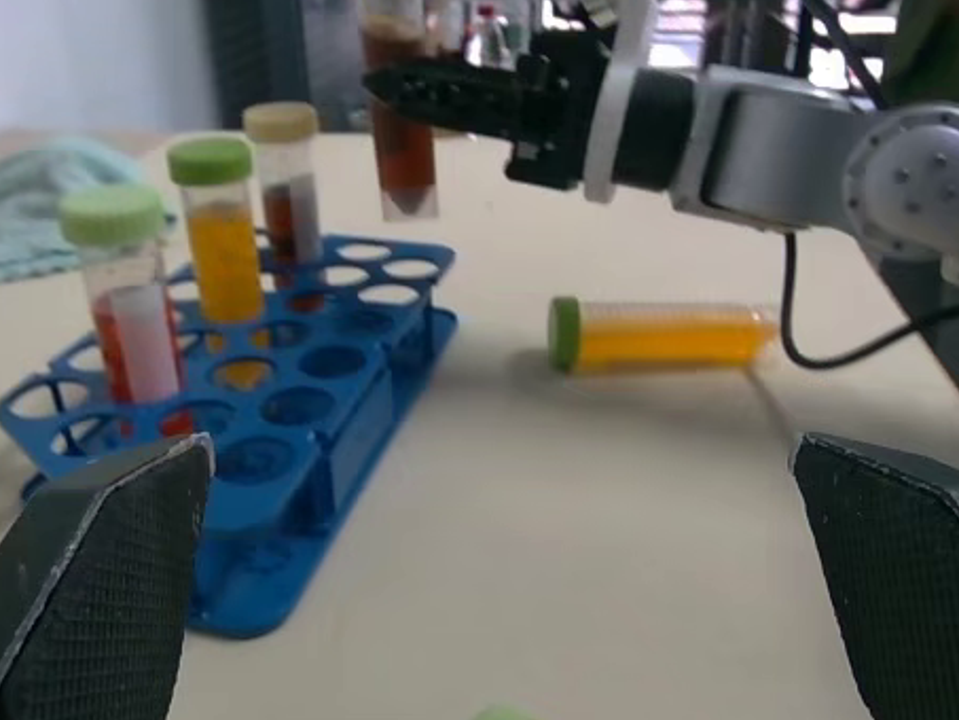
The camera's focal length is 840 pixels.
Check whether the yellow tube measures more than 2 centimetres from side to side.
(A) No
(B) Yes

(B)

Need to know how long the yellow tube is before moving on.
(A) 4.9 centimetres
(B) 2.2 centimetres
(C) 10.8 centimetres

(C)

